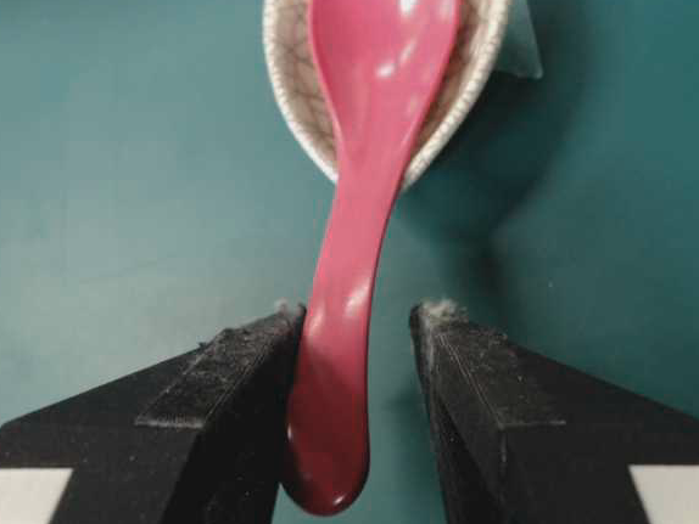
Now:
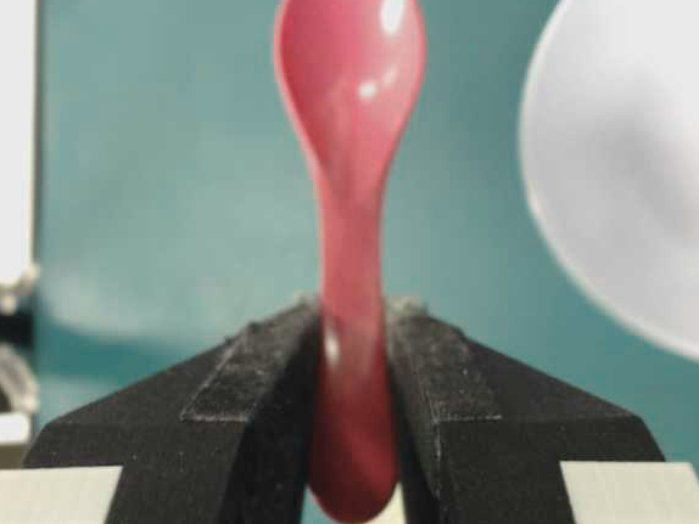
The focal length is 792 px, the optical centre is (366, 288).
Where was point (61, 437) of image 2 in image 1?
on the gripper
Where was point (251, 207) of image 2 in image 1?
out of view
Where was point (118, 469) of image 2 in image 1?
on the gripper
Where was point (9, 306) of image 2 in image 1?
out of view
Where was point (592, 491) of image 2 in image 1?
on the gripper
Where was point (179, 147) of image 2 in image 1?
out of view
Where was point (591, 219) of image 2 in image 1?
out of view
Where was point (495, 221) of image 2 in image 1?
out of view
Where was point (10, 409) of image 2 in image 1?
out of view
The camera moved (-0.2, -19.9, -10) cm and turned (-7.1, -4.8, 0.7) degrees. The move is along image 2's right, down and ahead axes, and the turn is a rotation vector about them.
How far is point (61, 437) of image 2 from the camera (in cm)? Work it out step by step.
In image 1: it moves with the camera, so can't triangulate
Estimated depth ≈ 8.1 cm
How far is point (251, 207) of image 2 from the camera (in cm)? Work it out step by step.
In image 1: out of view, so can't triangulate
Estimated depth ≈ 37.3 cm
